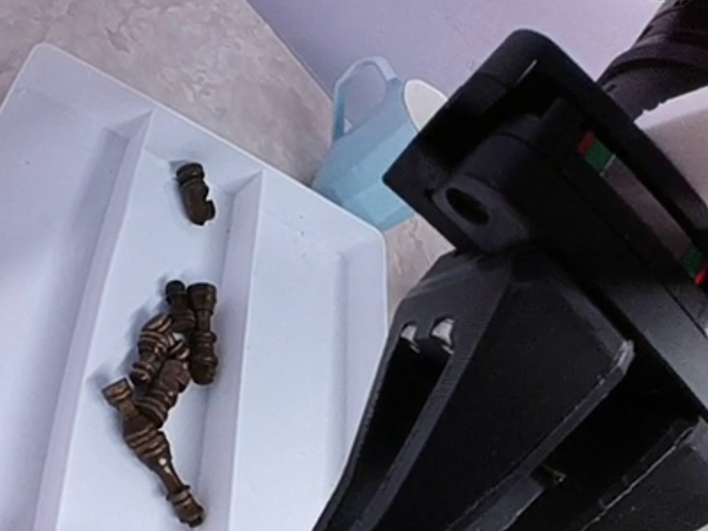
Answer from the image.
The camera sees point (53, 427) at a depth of 0.252 metres.
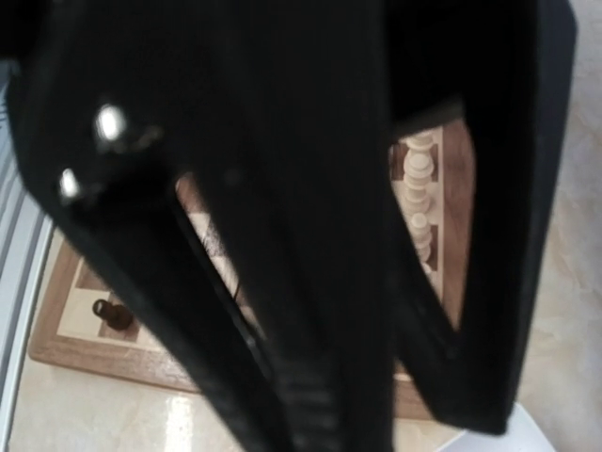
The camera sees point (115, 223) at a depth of 0.068 metres.
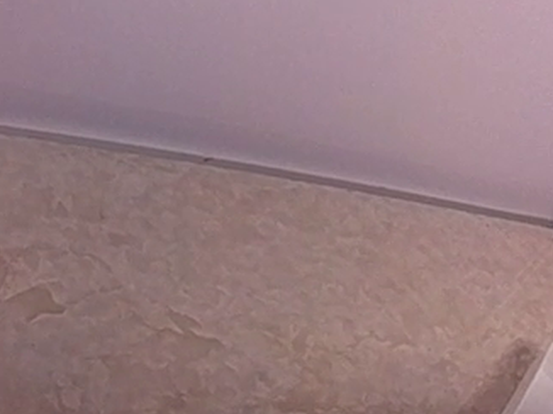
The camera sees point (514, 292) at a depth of 0.685 metres.
